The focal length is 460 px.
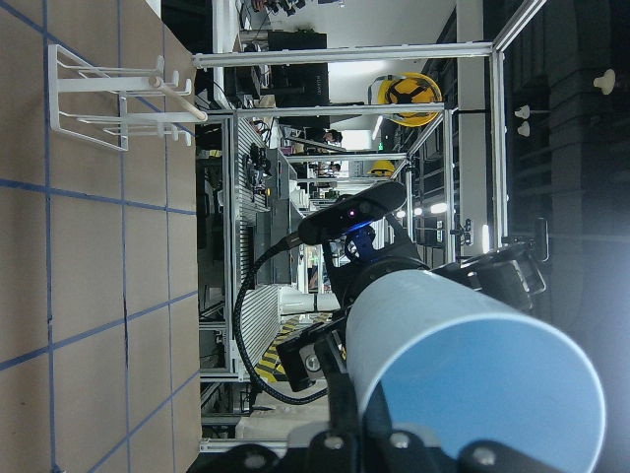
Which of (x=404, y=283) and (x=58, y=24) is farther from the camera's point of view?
(x=58, y=24)

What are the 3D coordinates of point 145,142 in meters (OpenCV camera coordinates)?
(-0.396, -0.220, 1.048)

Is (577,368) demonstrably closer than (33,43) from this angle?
Yes

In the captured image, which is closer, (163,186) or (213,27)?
(163,186)

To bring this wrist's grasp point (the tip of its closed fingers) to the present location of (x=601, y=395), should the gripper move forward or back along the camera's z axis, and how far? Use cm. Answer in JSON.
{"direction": "back", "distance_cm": 1.9}

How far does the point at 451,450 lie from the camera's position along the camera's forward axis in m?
0.175

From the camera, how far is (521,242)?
250 mm

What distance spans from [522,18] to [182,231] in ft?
3.783

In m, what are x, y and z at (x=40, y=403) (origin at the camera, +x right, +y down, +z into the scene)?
(-0.408, 0.243, 0.670)

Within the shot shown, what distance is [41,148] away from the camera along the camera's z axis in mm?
681

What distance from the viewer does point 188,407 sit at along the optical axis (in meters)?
1.317

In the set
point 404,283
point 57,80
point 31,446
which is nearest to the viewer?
point 404,283

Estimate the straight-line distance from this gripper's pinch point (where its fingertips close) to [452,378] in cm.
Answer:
5.8

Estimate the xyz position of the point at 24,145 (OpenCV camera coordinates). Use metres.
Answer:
(-0.414, -0.131, 0.642)

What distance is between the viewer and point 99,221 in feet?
2.774

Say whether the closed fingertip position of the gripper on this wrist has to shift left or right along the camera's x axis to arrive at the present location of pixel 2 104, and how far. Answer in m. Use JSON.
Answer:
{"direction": "left", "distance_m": 0.430}

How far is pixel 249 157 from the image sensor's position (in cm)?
222.3

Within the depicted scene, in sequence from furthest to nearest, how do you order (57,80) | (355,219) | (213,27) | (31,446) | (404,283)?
(213,27) → (57,80) → (31,446) → (355,219) → (404,283)

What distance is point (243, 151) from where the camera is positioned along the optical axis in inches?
83.96

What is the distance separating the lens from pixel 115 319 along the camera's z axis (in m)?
0.900

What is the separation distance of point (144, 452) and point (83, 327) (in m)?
0.397

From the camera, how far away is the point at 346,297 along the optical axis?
31.1 cm

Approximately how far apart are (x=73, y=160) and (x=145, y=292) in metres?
0.375

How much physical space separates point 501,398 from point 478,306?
0.054m

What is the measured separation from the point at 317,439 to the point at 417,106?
82.67 inches

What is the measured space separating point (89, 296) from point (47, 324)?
0.393ft

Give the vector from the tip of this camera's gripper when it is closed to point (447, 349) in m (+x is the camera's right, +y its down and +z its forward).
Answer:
(0.045, -0.008, 0.044)
